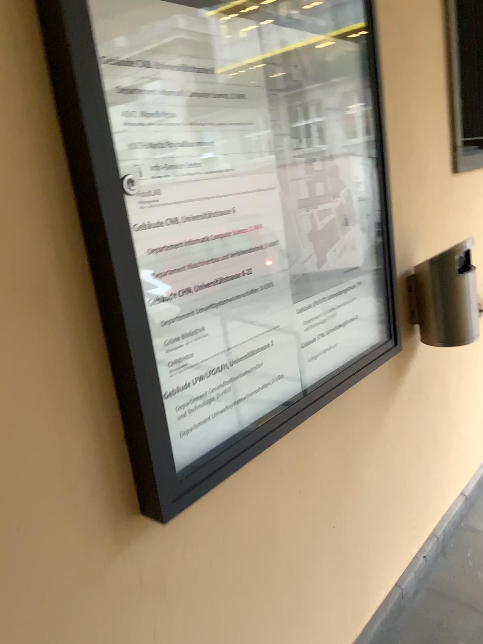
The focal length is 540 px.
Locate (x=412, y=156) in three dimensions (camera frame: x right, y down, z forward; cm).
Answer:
(60, -55, 187)

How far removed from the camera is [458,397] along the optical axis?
2.09 m

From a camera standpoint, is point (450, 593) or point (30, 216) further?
point (450, 593)

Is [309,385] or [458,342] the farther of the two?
[458,342]

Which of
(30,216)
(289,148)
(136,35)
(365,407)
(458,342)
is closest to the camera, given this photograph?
(30,216)

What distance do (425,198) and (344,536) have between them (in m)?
1.18

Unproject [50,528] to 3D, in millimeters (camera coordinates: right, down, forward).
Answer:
(-285, 320, 807)

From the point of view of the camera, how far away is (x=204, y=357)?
1.01 m

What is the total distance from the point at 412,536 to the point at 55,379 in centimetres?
154

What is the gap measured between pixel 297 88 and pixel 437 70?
958mm

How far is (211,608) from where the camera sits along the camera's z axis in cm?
110

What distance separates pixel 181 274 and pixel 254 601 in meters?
0.77

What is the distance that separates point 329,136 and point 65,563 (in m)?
1.09

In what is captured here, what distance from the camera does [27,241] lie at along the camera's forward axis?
764 mm

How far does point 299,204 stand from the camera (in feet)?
4.03

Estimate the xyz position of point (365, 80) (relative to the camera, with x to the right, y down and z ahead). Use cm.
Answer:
(33, -62, 143)

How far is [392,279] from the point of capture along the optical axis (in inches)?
65.8

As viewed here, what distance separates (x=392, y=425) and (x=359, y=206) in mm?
731

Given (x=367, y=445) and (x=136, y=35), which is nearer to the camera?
(x=136, y=35)

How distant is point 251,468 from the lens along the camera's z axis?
119 centimetres

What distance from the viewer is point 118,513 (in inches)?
35.9

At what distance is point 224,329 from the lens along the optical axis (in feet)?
3.44

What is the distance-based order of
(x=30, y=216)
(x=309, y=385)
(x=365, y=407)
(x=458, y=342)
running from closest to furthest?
1. (x=30, y=216)
2. (x=309, y=385)
3. (x=365, y=407)
4. (x=458, y=342)
